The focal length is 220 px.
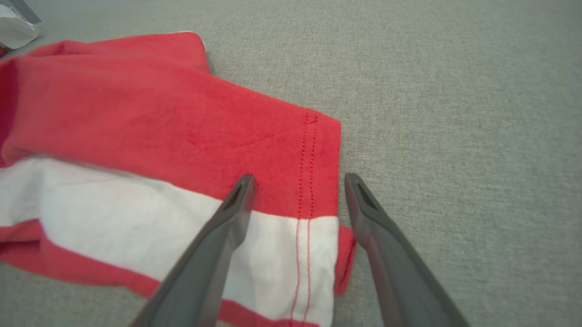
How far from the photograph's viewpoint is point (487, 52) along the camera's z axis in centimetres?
16.1

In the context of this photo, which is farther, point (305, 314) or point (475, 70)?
point (475, 70)

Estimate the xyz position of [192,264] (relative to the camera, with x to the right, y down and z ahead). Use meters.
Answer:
(-0.028, 0.029, 0.063)

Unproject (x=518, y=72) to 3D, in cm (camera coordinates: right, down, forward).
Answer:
(15.7, -6.2, 14.7)

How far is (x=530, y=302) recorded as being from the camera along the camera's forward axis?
84 mm

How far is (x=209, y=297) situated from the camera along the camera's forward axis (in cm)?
6.0

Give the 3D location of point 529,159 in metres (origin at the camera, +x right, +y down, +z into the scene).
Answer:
(0.126, -0.002, 0.113)

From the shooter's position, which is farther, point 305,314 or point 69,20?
point 69,20

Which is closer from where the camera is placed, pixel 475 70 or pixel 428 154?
pixel 428 154

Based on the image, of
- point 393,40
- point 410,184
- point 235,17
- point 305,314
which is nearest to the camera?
point 305,314

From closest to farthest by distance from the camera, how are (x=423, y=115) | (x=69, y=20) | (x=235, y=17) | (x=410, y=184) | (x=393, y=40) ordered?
(x=410, y=184), (x=423, y=115), (x=393, y=40), (x=235, y=17), (x=69, y=20)

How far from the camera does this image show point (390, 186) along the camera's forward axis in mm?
113

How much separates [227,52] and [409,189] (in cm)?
17.6

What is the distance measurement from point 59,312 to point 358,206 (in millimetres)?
156

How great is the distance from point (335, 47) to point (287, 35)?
0.046 metres

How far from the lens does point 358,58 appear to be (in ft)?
0.548

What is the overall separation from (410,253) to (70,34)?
427 mm

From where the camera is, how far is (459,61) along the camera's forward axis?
0.156 metres

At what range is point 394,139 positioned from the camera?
12.6cm

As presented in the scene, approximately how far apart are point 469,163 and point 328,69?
10.7 centimetres

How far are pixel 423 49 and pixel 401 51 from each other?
17mm

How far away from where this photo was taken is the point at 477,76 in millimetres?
147

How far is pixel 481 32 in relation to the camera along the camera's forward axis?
0.578 feet
